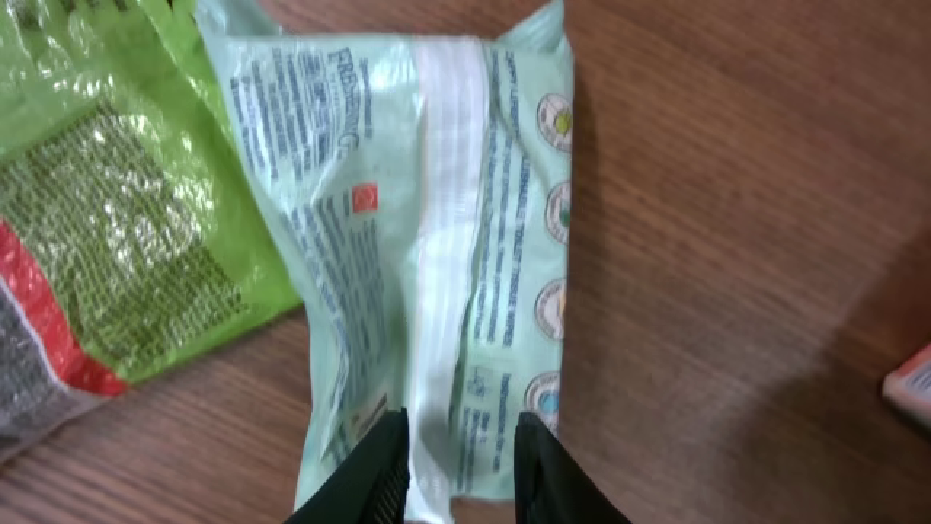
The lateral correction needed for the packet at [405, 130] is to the left.
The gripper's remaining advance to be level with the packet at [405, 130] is 1.3 in.
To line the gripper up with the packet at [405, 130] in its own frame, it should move 0.5 in left and 2.1 in up.
